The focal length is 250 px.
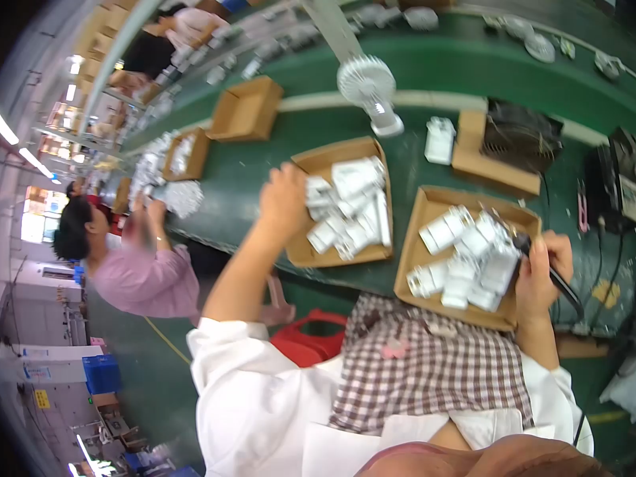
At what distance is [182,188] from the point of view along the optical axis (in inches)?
30.56

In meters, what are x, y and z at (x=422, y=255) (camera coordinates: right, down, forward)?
(0.181, 0.030, 0.399)

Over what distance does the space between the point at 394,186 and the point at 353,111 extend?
282 millimetres

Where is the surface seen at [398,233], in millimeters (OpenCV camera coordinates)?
(145, -9, 425)

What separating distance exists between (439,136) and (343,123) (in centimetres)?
27.2

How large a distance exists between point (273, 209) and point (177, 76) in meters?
1.913

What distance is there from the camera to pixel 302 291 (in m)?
1.355

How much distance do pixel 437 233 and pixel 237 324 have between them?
355 millimetres

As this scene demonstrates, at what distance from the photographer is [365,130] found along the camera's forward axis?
59.8cm

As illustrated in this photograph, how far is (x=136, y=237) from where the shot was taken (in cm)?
74.8

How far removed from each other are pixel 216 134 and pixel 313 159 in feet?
1.239

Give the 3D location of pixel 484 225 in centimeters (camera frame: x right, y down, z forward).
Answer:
(27.2, -2.3, 33.4)

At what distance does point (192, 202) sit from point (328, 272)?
0.544 meters

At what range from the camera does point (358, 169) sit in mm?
449

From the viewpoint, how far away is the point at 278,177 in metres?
0.414

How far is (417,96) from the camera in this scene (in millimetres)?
432

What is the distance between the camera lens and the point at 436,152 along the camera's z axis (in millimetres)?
402

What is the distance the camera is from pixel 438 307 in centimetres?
36.0
